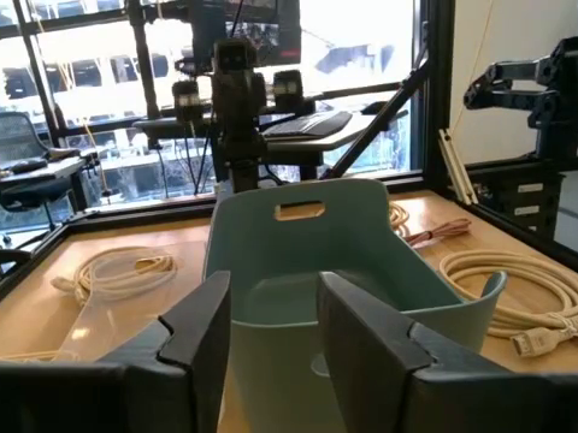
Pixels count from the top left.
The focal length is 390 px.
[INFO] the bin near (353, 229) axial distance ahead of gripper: 312 millimeters
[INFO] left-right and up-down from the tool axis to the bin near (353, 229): right: 120 millimeters; down: 103 millimeters
